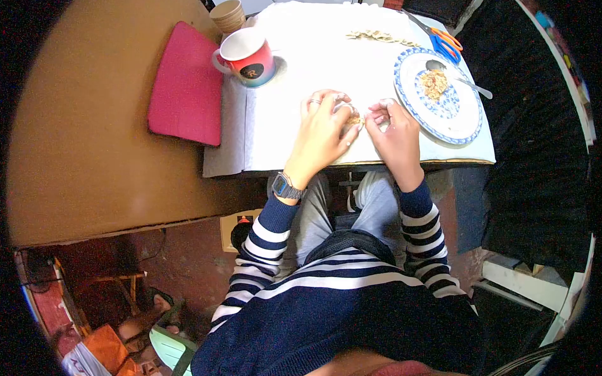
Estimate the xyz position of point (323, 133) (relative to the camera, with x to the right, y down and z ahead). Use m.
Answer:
(0.031, -0.074, 0.258)

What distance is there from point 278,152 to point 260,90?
132 millimetres

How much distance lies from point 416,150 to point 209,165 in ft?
1.12

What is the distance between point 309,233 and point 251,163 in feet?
0.71

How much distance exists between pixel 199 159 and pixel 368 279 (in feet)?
1.13

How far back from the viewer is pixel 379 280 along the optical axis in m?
0.23

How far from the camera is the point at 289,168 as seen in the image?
0.29 meters

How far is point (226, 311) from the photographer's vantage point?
0.23 meters

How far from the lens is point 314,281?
9.84 inches

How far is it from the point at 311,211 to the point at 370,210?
0.14m

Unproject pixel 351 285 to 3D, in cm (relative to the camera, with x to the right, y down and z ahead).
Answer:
(6.8, 13.3, 23.5)

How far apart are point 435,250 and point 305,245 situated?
0.935 feet

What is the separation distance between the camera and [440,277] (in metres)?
0.24

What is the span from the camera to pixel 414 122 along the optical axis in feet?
0.73

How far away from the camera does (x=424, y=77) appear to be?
11.23 inches

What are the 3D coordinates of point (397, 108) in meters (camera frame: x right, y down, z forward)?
(0.131, -0.109, 0.226)

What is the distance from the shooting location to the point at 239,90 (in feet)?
1.09

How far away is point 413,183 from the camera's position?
0.812 feet
